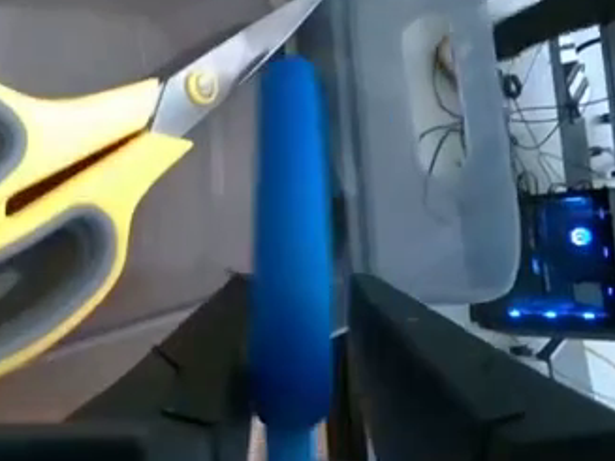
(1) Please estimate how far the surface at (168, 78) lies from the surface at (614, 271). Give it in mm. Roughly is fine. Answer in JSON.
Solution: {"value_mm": 2112}
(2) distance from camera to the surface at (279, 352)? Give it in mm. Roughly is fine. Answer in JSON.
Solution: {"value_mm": 74}
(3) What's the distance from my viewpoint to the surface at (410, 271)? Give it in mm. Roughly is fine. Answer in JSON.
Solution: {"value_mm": 221}
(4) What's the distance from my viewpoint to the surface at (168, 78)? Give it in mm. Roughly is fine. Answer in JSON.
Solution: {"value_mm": 195}
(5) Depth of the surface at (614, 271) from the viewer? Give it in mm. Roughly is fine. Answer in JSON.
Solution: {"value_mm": 2043}
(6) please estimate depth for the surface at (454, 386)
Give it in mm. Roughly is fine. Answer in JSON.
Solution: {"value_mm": 68}
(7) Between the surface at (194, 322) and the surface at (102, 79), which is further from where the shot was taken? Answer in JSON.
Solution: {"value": "surface at (102, 79)"}
